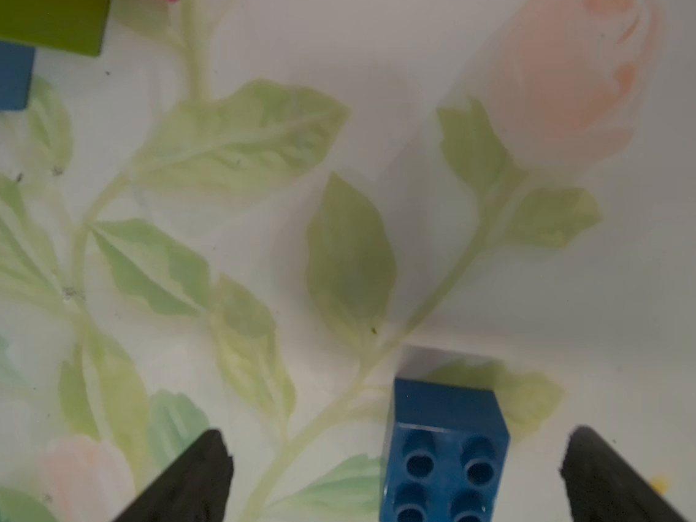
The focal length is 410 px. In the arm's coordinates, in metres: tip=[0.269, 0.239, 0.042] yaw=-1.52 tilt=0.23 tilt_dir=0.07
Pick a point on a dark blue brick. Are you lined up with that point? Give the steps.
Dark blue brick: at (443, 454)
Spot straight below the gripper: (399, 355)
Offset right in the picture ≈ 0.012 m
Offset up in the picture ≈ -0.017 m
Picture right, in the arm's axes = (cos(yaw), sin(yaw)) = (cos(-1.52), sin(-1.52)) = (0.051, -0.999)
Picture up, in the arm's axes = (-sin(yaw), cos(yaw)) = (0.999, 0.051)
Move = offset right × picture right + offset up × picture up = 0.012 × (0.051, -0.999) + (-0.017) × (0.999, 0.051) = (-0.016, -0.013) m
Target = tip + move = (0.269, 0.239) + (-0.016, -0.013) = (0.253, 0.226) m
Distance to move = √((-0.016)² + (-0.013)²) = 0.021 m
Lined up (within 0.02 m)? 0.021 ≥ 0.02, so no
